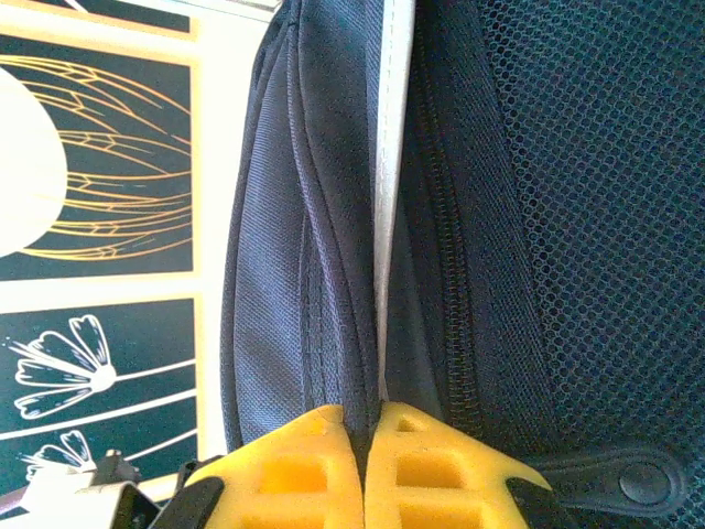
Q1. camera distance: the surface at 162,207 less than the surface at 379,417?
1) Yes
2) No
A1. 2

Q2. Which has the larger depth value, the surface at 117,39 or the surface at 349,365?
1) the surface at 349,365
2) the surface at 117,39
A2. 2

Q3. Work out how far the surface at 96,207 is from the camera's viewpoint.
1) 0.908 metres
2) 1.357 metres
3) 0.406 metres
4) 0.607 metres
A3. 4

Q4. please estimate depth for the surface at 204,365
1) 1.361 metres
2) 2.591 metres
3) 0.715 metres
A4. 3

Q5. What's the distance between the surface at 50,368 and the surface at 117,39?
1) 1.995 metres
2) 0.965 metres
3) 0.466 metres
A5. 3

